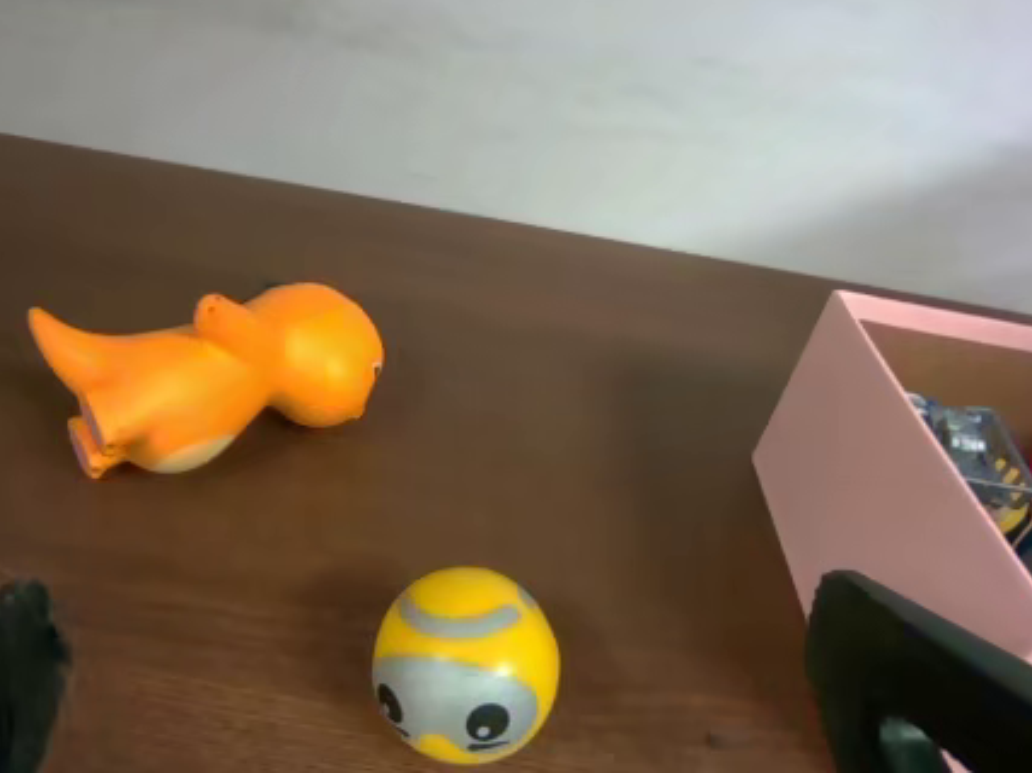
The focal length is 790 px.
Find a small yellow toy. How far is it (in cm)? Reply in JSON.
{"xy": [175, 387], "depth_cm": 30.4}
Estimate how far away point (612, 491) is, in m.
0.371
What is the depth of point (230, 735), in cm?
24.5
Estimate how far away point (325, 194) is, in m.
0.616
